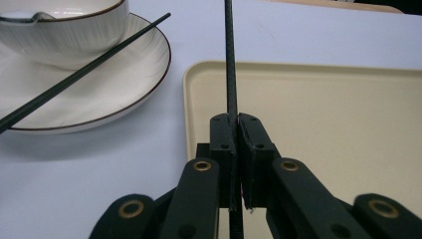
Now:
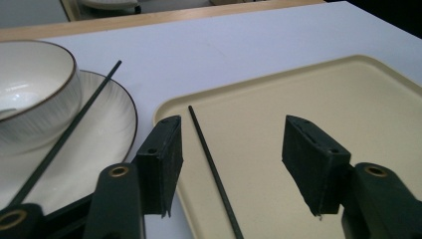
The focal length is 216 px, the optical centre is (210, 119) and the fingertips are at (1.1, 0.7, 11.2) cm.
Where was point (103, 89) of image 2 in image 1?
[146, 32]
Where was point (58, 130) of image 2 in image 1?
[93, 55]
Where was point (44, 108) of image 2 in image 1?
[87, 22]
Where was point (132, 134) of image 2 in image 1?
[158, 81]
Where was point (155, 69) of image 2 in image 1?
[201, 33]
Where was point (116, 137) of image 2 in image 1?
[144, 80]
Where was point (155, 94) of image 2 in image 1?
[194, 54]
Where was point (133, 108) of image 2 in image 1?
[168, 58]
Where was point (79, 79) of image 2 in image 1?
[125, 16]
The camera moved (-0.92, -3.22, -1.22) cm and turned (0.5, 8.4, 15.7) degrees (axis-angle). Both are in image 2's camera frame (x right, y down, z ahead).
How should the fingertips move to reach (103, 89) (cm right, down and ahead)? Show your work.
Same point in image 1: (146, 32)
Lens distortion: small
Corrected for the turn = (146, 32) rotated by (-0.5, -8.4, -15.7) degrees = (88, 55)
Disparity in y = 55 - 89 = -34 px
Pixels from centre = 55 - 119 = -64 px
Depth = (focal length * move down - pixels from centre * move ahead) / disparity = (216 * (-3.22) - (-64) * (-1.22)) / (-34) = (-695.52 - 78.08) / (-34) = -773.6 / (-34) = 22.8 cm
Right of the camera = (x - centre x) * depth / focal length = (103 - 210) * 22.8 / 216 = -11.3 cm
Down from the camera = (y - centre y) * depth / focal length = (89 - 119) * 22.8 / 216 = -3.2 cm
Offset = (right, down, depth) - fingertips = (-11.3, -3.2, 22.8) - (1.1, 0.7, 11.2) = (-12.4, -3.9, 11.6) cm
Would closing now pinch that exact spot? no
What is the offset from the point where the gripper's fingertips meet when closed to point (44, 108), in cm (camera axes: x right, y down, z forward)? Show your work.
Same point in image 1: (87, 22)
Lens distortion: small
Corrected for the turn = (87, 22) rotated by (-0.5, -8.4, -15.7) degrees = (17, 59)
Disparity in y = 59 - 108 = -49 px
Pixels from centre = 59 - 119 = -60 px
Depth = (focal length * move down - pixels from centre * move ahead) / disparity = (216 * (-3.22) - (-60) * (-1.22)) / (-49) = (-695.52 - 73.2) / (-49) = -768.72 / (-49) = 15.7 cm
Right of the camera = (x - centre x) * depth / focal length = (44 - 210) * 15.7 / 216 = -12.1 cm
Down from the camera = (y - centre y) * depth / focal length = (108 - 119) * 15.7 / 216 = -0.8 cm
Offset = (right, down, depth) - fingertips = (-12.1, -0.8, 15.7) - (1.1, 0.7, 11.2) = (-13.2, -1.5, 4.5) cm
Would closing now pinch that exact spot? no
